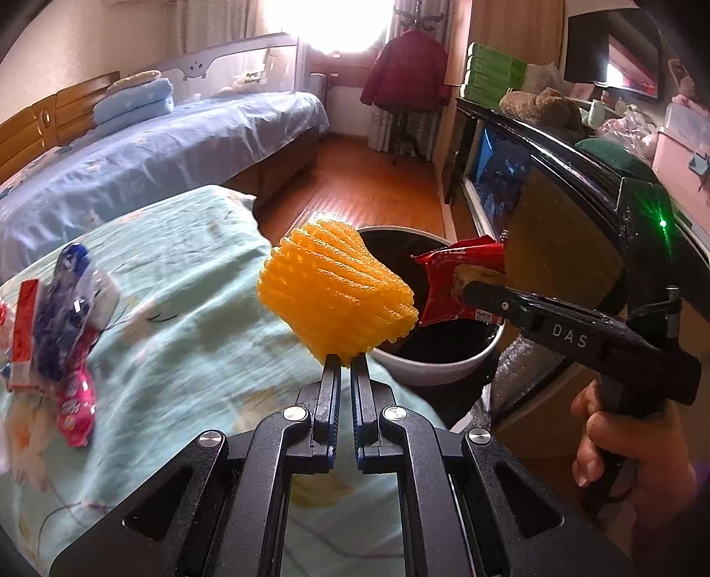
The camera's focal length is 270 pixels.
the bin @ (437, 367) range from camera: 0.192 m
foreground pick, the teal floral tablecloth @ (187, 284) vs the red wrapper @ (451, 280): the red wrapper
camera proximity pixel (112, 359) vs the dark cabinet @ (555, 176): pixel (112, 359)
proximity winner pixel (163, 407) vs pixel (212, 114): pixel (163, 407)
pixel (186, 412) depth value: 0.138 m
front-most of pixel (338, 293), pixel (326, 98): pixel (338, 293)
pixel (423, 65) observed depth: 1.360 m
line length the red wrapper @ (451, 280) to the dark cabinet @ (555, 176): 0.362 m
